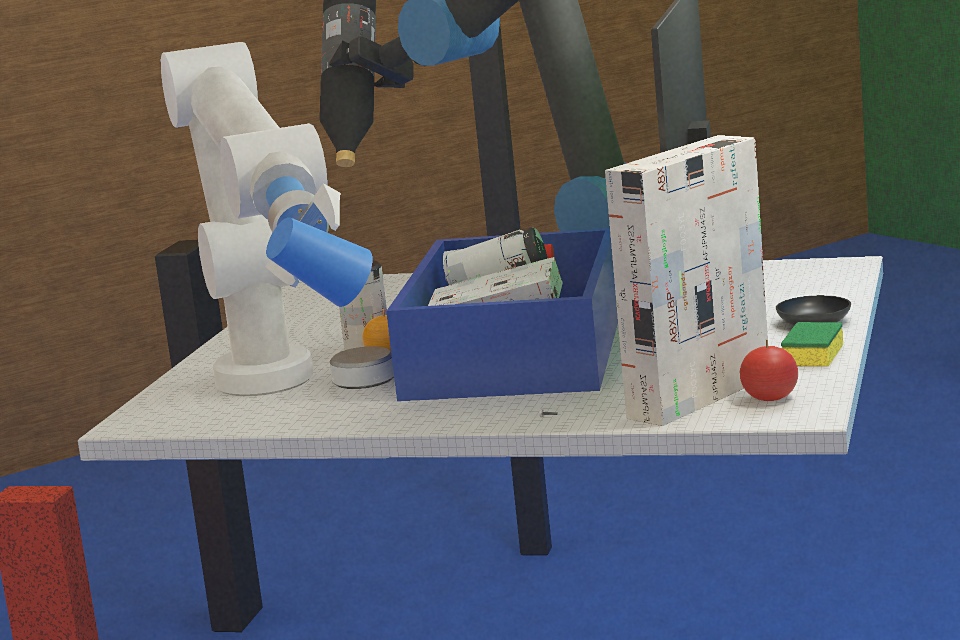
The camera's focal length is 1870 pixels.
Q: Depth reading at the bottle at pixel <346, 79>, in cm? Round it. Spell it out.
A: three hundred three centimetres
Q: What's the z-distance of the can at pixel <362, 367> from the camera, in cm? Round it. Spell it out.
A: two hundred forty-four centimetres
Q: From the sponge at pixel <814, 343>, how far is the box at pixel <686, 274>, in cm? Round it. Spell it out.
A: twenty-five centimetres
Q: Looking at this photo, what's the depth of the spot at <494, 143>, in cm? Round it. Spell it out.
A: three hundred eighty-four centimetres
Q: From where the camera stands, is the sponge at pixel <814, 343> or the spot at <2, 231> closer?
A: the sponge at pixel <814, 343>
